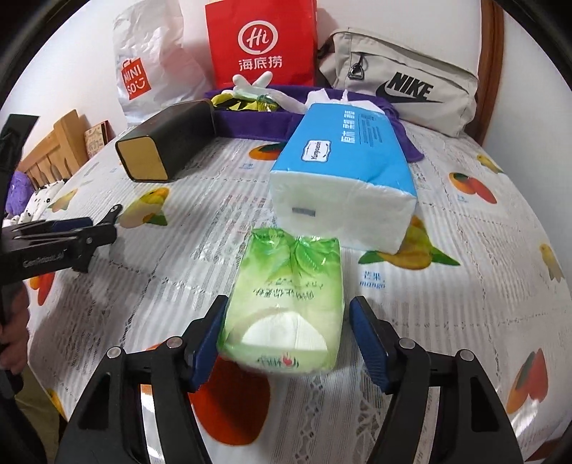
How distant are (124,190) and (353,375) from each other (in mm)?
303

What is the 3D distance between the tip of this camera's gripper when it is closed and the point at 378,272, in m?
0.060

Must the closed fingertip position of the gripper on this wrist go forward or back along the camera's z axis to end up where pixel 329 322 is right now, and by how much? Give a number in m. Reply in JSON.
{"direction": "back", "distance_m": 0.039}

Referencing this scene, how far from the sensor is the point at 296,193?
4.95 inches

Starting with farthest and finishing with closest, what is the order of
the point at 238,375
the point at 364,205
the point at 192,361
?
the point at 364,205
the point at 238,375
the point at 192,361

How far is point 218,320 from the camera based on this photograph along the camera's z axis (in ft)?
0.301

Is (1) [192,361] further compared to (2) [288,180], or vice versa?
(2) [288,180]

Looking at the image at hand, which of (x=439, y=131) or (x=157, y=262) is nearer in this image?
(x=157, y=262)

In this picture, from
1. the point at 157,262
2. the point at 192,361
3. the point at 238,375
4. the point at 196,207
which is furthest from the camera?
the point at 196,207

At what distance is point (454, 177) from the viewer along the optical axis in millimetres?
217

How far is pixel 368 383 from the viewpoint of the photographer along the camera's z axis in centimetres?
9.3

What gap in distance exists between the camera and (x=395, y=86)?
0.998 feet

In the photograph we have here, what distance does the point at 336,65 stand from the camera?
0.336m

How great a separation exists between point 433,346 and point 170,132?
29.4 centimetres

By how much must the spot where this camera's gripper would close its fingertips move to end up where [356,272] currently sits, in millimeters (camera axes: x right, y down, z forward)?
(41, -18, 7)

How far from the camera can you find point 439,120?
0.319 m

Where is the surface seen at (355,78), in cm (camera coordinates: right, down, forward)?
(12.5, -31.8, 32.5)

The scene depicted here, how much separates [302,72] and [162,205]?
39.5cm

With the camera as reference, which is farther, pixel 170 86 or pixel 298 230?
pixel 170 86

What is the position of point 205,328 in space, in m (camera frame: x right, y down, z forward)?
(-0.036, 0.036, 0.082)

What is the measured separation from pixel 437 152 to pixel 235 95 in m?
0.345

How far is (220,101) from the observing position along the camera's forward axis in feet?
0.986

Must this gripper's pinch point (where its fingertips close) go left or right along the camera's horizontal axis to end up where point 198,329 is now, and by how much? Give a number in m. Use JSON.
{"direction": "left", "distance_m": 0.040}

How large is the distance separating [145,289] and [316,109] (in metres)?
0.217

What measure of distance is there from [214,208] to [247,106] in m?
0.208

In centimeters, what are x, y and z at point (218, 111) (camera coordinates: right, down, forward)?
(-10.0, -18.1, 25.2)

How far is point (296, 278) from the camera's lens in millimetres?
104
